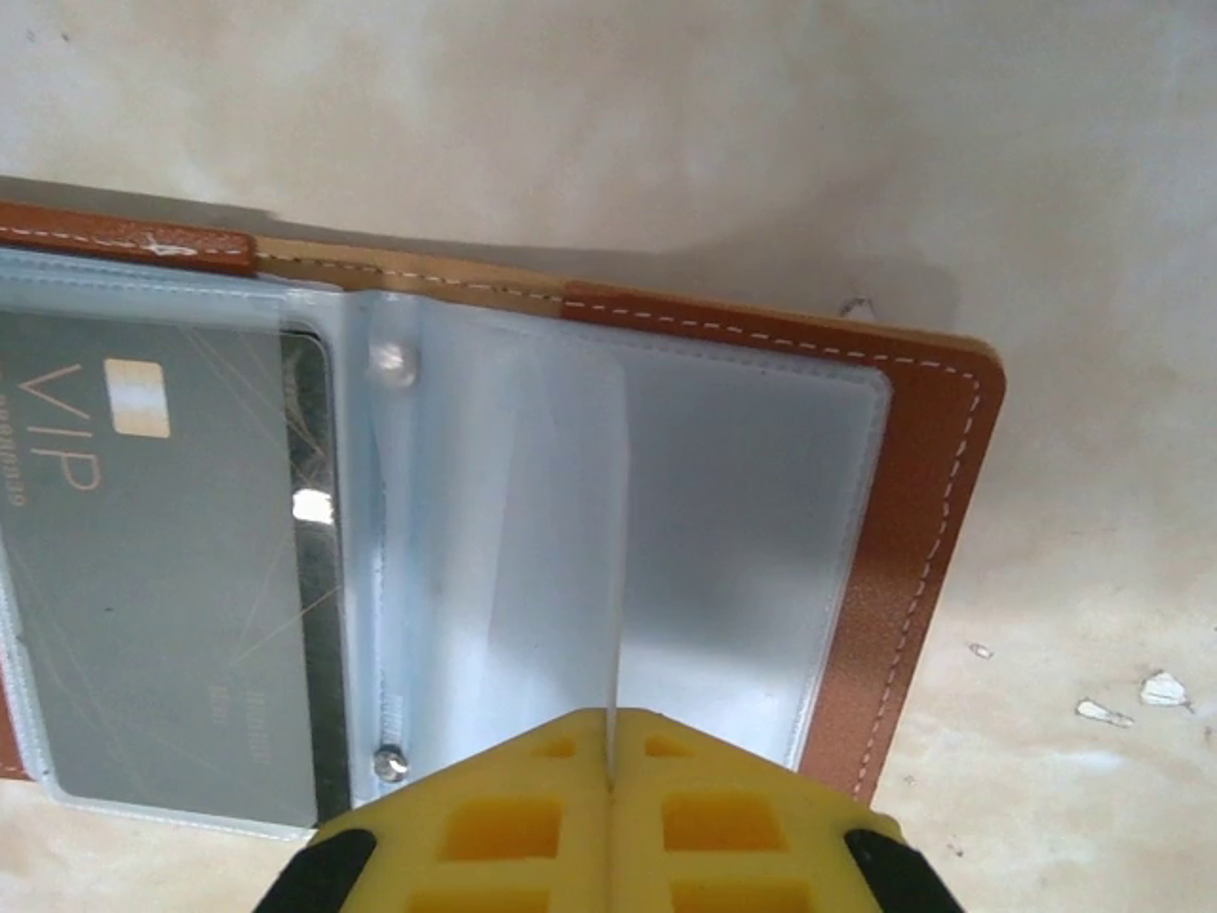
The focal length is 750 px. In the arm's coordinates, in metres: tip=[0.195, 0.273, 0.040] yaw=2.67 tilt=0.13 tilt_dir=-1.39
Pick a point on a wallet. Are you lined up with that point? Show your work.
Wallet: pixel (356, 512)
Going straight down, the gripper lands at: (624, 640)
Offset right in the image ≈ -0.040 m
Offset up in the image ≈ 0.020 m
Image right, in the arm's axes = (cos(yaw), sin(yaw)) = (cos(2.67), sin(2.67)) = (-0.891, 0.454)
Image up, in the arm's axes = (-sin(yaw), cos(yaw)) = (-0.454, -0.891)
Move = offset right × image right + offset up × image up = -0.040 × (-0.891, 0.454) + 0.020 × (-0.454, -0.891) = (0.027, -0.036) m
Target = tip + move = (0.195, 0.273) + (0.027, -0.036) = (0.222, 0.237) m
Length of the move = √(0.027² + (-0.036)²) = 0.045 m
Lined up (within 0.02 m)? 0.045 ≥ 0.02, so no
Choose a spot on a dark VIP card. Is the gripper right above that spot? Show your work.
Dark VIP card: pixel (172, 524)
Going straight down, the gripper lands at: (624, 640)
Offset right in the image ≈ -0.068 m
Offset up in the image ≈ 0.018 m
Image right, in the arm's axes = (cos(yaw), sin(yaw)) = (cos(2.67), sin(2.67)) = (-0.891, 0.454)
Image up, in the arm's axes = (-sin(yaw), cos(yaw)) = (-0.454, -0.891)
Move = offset right × image right + offset up × image up = -0.068 × (-0.891, 0.454) + 0.018 × (-0.454, -0.891) = (0.052, -0.047) m
Target = tip + move = (0.195, 0.273) + (0.052, -0.047) = (0.247, 0.226) m
Length of the move = √(0.052² + (-0.047)²) = 0.070 m
Lined up (within 0.02 m)? 0.070 ≥ 0.02, so no
